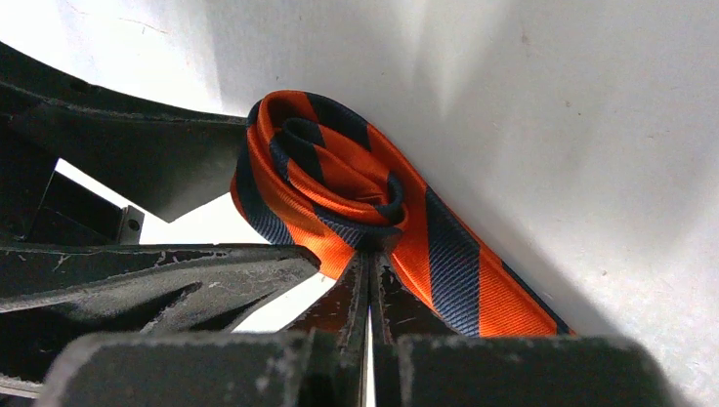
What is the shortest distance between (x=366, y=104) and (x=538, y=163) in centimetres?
6.3

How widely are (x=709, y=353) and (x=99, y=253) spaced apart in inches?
6.33

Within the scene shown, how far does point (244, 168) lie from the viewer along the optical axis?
14.4cm

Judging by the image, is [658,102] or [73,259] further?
[73,259]

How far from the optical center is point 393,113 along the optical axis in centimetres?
14.4

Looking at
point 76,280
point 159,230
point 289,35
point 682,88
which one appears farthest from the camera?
point 159,230

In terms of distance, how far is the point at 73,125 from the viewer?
0.15 meters

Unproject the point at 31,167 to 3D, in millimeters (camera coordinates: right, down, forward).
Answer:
(-116, -13, 151)

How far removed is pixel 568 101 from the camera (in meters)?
0.10

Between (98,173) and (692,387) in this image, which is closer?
(692,387)

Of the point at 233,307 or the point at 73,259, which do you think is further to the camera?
the point at 233,307

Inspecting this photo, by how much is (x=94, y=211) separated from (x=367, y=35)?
13.7 centimetres

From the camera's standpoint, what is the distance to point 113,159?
164 millimetres

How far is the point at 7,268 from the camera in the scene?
105 millimetres

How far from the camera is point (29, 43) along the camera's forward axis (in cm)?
40.9

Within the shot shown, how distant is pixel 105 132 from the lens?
0.15 m

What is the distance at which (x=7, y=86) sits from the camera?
0.449 ft

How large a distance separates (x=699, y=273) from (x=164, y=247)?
139mm

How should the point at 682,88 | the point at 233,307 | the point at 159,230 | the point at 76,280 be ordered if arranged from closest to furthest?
1. the point at 682,88
2. the point at 76,280
3. the point at 233,307
4. the point at 159,230

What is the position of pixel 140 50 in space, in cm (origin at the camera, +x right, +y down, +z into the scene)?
(-13.2, -9.2, 25.6)

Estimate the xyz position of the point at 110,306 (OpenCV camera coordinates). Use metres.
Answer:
(-0.072, 0.030, 0.123)

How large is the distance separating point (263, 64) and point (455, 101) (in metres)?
0.09

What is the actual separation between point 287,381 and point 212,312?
4.49 inches
